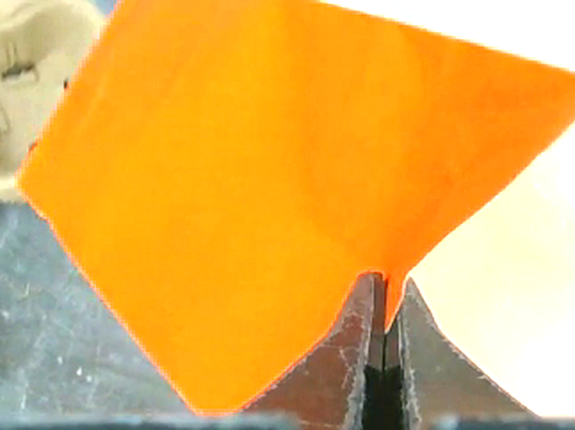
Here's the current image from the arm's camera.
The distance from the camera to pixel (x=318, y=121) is 177 mm.
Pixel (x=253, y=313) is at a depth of 177 mm.
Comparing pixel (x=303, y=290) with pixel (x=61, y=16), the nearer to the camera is pixel (x=303, y=290).
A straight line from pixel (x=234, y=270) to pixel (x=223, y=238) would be 11 mm long.
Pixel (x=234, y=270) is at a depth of 187 mm.
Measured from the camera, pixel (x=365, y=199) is 161 mm away.
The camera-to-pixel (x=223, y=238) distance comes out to 193 mm.
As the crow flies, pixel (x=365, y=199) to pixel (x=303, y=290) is 27 mm.
